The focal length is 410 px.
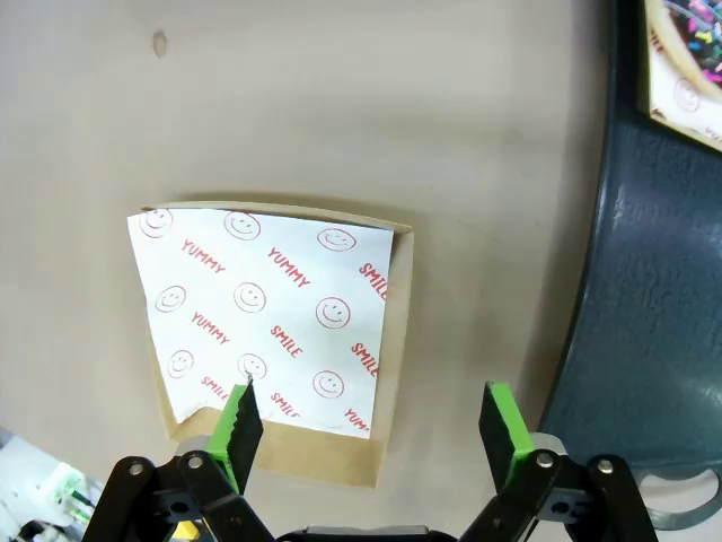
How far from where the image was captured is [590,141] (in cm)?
16.6

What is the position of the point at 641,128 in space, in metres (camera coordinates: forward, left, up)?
(0.154, -0.134, 0.073)

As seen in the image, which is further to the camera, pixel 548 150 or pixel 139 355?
pixel 139 355

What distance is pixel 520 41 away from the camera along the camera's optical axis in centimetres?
15.8

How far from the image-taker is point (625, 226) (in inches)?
6.66

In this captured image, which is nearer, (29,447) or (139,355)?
(139,355)

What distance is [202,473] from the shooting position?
0.085m

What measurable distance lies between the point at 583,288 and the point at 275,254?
0.467ft

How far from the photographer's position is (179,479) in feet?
0.282

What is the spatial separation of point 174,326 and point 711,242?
295mm

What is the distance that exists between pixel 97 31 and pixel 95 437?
0.310 meters

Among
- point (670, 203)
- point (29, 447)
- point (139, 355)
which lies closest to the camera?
point (670, 203)

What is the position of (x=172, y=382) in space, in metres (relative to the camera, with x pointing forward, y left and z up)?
(0.213, 0.109, -0.058)

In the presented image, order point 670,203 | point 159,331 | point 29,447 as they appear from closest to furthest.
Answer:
point 670,203, point 159,331, point 29,447

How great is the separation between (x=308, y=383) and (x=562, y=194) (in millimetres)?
167

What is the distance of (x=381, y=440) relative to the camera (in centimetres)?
21.6

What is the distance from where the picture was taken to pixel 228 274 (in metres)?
0.200

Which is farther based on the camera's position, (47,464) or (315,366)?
(47,464)

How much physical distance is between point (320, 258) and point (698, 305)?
0.687 feet

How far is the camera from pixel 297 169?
19.1 centimetres

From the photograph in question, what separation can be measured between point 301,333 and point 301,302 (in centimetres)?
1.9

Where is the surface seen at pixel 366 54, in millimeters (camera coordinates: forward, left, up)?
(170, -2, 105)

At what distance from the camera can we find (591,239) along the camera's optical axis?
0.153 meters
